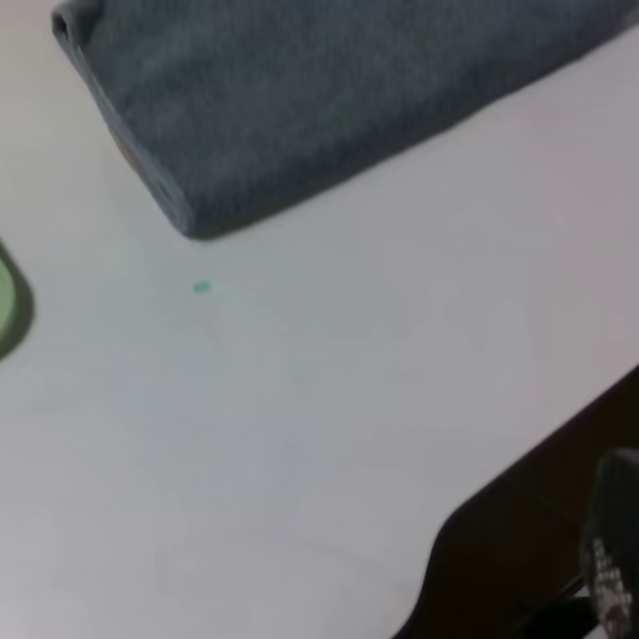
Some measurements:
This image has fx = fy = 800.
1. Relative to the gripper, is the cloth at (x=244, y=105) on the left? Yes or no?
No
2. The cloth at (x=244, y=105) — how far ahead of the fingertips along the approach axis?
That'd be 0.365 meters.
